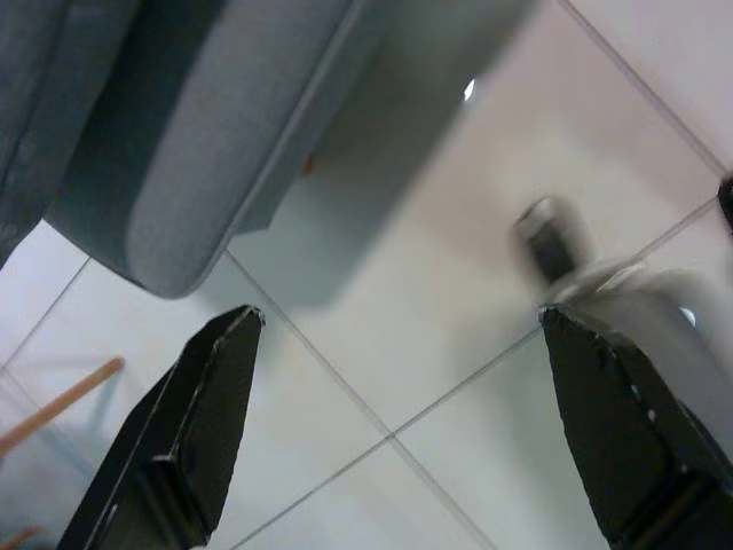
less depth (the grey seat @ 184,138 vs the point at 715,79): The grey seat @ 184,138.
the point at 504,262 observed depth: 25.9 inches.
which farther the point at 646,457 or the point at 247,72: The point at 247,72.
